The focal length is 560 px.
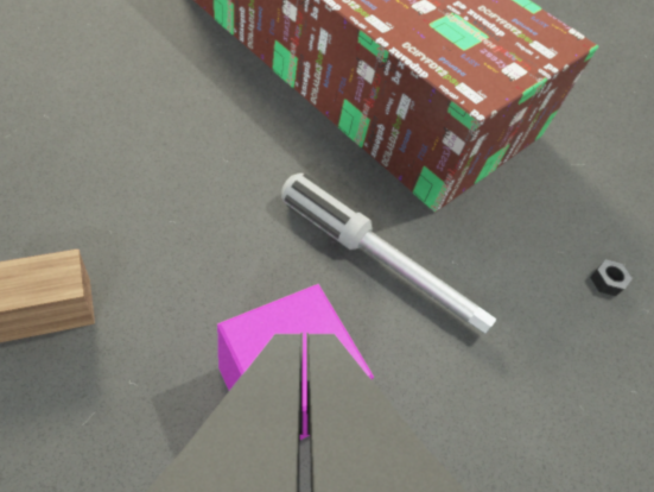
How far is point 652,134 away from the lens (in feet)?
1.267

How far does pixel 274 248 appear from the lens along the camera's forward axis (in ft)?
0.942

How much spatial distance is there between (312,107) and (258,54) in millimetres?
56

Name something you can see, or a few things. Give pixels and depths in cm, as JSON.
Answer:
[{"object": "screwdriver", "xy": [360, 235], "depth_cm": 28.1}, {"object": "block", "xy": [32, 296], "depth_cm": 22.6}, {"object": "nut", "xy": [615, 273], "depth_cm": 30.6}, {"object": "box", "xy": [407, 62], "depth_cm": 27.9}]

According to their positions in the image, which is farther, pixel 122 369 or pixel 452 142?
pixel 452 142

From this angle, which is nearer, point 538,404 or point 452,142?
point 538,404

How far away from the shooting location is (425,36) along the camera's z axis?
0.294 metres

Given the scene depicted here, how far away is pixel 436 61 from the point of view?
283 mm

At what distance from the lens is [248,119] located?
1.108ft

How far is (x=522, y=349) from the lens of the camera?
275 millimetres

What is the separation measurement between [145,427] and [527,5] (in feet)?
0.979

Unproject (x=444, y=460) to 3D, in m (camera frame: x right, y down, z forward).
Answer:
(0.050, 0.091, 0.238)

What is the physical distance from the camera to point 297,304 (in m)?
0.221

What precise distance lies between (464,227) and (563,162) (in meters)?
0.093

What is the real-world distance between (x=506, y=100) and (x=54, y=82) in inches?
10.02

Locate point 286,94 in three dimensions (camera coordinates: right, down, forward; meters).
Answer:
(-0.025, -0.095, 0.355)

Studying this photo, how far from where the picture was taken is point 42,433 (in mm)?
220
